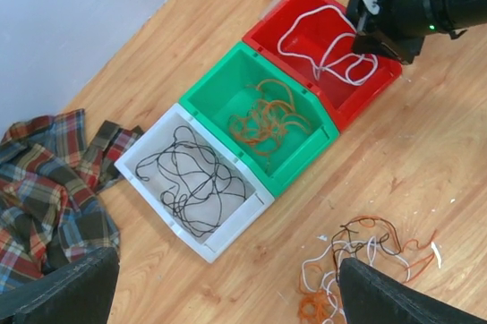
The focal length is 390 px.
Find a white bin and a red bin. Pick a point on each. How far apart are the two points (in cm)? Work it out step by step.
White bin: pixel (242, 211), depth ≈ 50.1 cm
Red bin: pixel (344, 98), depth ≈ 51.5 cm
Gap across the image ≈ 20.4 cm
Depth gap = 51.5 − 50.1 = 1.4 cm
Distance = √(gap across the image² + depth gap²) = √(20.4² + 1.4²) = 20.4 cm
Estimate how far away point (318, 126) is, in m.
0.514
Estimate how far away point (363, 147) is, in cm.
52.6
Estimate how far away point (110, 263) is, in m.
0.144
